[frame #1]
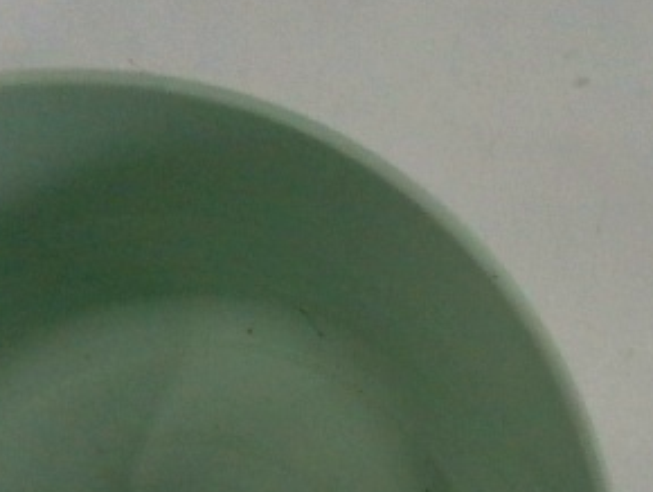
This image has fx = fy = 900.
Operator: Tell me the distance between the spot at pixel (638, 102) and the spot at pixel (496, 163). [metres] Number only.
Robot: 0.024
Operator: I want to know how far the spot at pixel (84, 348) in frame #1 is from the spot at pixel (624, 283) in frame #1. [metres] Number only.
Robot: 0.074
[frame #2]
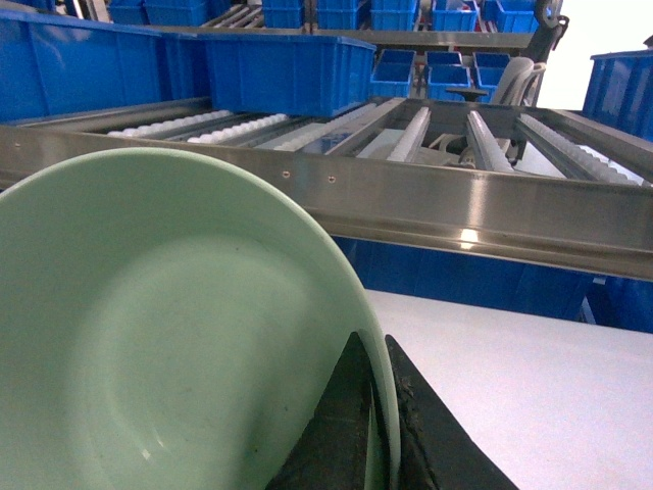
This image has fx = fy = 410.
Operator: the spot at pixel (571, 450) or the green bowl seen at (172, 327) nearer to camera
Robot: green bowl seen at (172, 327)
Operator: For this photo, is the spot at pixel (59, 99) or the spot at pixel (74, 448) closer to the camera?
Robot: spot at pixel (74, 448)
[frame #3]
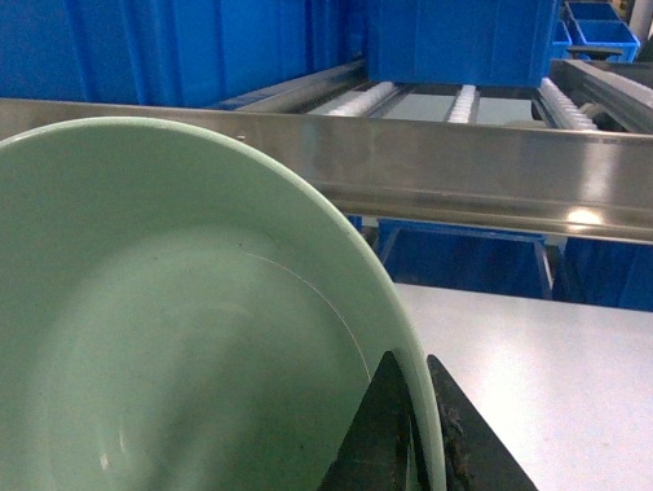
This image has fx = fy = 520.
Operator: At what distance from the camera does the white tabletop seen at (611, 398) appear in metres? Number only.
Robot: 0.429
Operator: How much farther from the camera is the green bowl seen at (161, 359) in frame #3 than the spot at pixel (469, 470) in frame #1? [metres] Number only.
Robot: 0.027
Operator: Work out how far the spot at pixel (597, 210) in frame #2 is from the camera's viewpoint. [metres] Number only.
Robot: 0.433
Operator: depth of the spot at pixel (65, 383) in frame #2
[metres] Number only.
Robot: 0.124
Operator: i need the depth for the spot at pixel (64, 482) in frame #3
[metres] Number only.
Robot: 0.131
